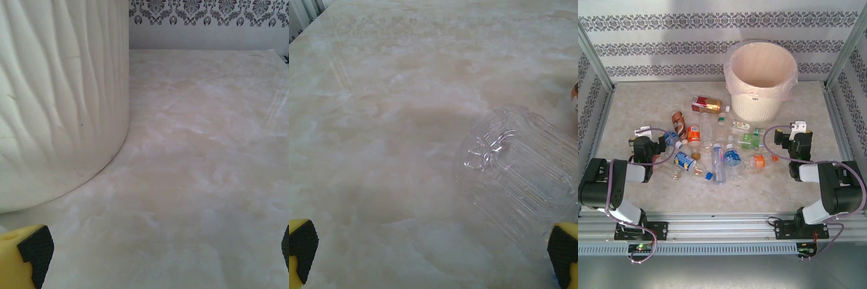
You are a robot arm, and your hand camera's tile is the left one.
Input: Does the bin at pixel <50, 102> appear on the right-hand side relative to the gripper? (Y/N)
Output: N
Input: If I want the jaws centered on the bin at pixel <50, 102> vertically in the wrist view, how far up or down do I go?
Output: up 3.5 cm
Input: How far forward until the jaws are level with the bin at pixel <50, 102>?
Output: 6.9 cm
